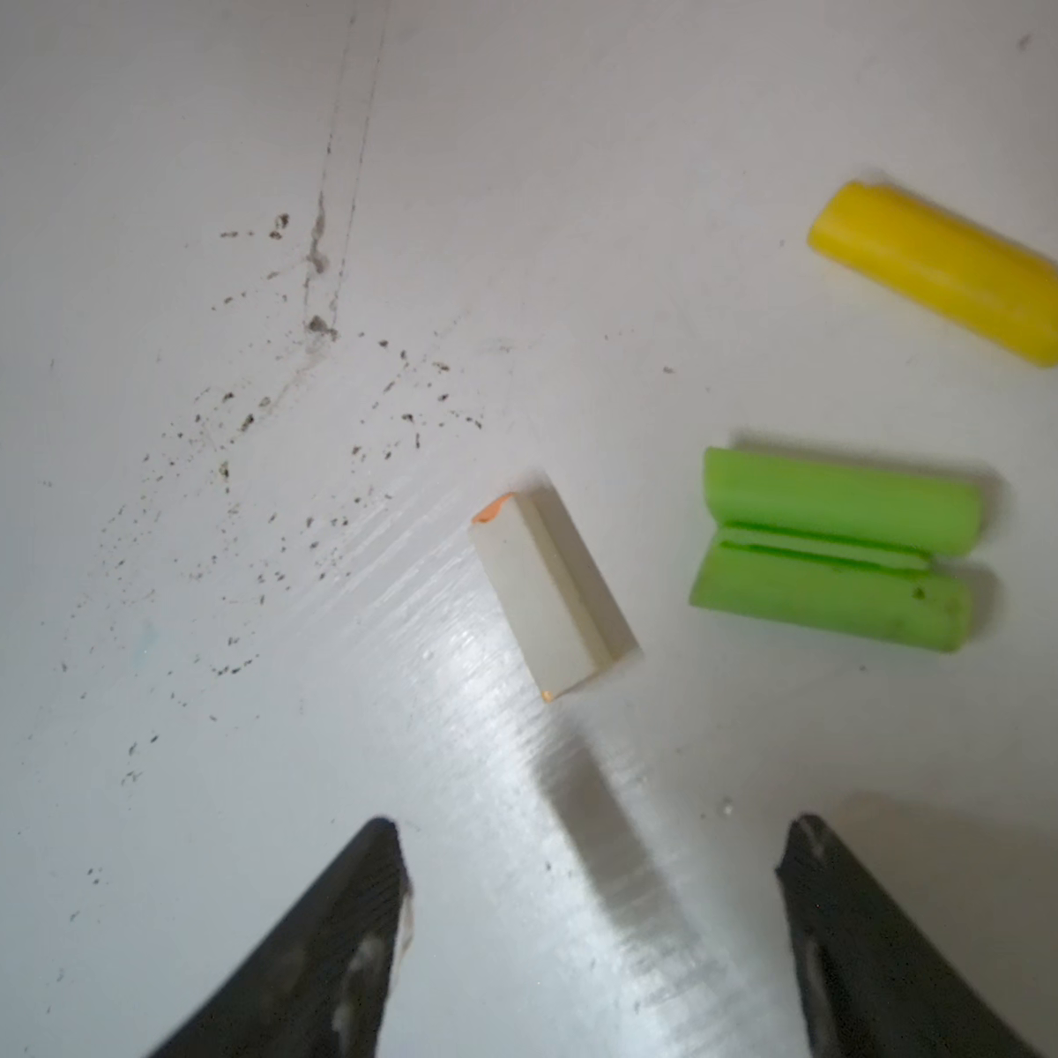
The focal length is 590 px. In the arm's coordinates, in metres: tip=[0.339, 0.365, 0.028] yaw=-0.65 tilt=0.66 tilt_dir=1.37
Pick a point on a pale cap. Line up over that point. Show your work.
Pale cap: pixel (554, 596)
Spot straight below the gripper: (619, 806)
Offset right in the image ≈ -0.013 m
Offset up in the image ≈ 0.038 m
Image right, in the arm's axes = (cos(yaw), sin(yaw)) = (cos(-0.65), sin(-0.65)) = (0.796, -0.605)
Image up, in the arm's axes = (-sin(yaw), cos(yaw)) = (0.605, 0.796)
Move = offset right × image right + offset up × image up = -0.013 × (0.796, -0.605) + 0.038 × (0.605, 0.796) = (0.013, 0.038) m
Target = tip + move = (0.339, 0.365) + (0.013, 0.038) = (0.352, 0.403) m
Distance to move = √(0.013² + 0.038²) = 0.040 m
Lined up to begin with (within 0.02 m)? 0.040 ≥ 0.02, so no
